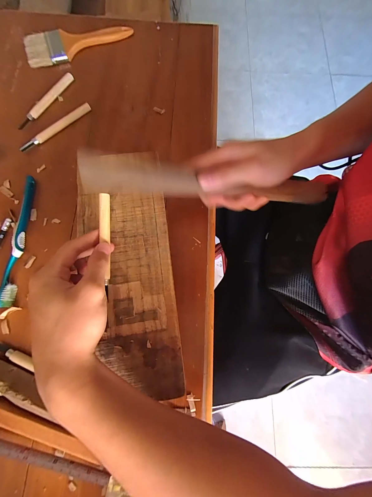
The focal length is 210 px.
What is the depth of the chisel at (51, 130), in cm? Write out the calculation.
Edge pixels: (20, 151), (89, 105)
True span parallel to the image plane ≈ 13.3 cm
Span in the image = √((89 - 20)² + (151 - 105)²) = 83 px
Depth = focal length · true span / span in the image = 210 · 13.3 / 83 = 33.7 cm
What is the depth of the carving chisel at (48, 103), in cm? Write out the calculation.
Edge pixels: (18, 129), (72, 75)
True span parallel to the image plane ≈ 12.8 cm
Span in the image = √((72 - 18)² + (129 - 75)²) = 76 px
Depth = focal length · true span / span in the image = 210 · 12.8 / 76 = 35.4 cm
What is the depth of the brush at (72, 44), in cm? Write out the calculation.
Edge pixels: (25, 53), (133, 32)
True span parallel to the image plane ≈ 19.8 cm
Span in the image = √((133 - 25)² + (53 - 32)²) = 110 px
Depth = focal length · true span / span in the image = 210 · 19.8 / 110 = 37.8 cm
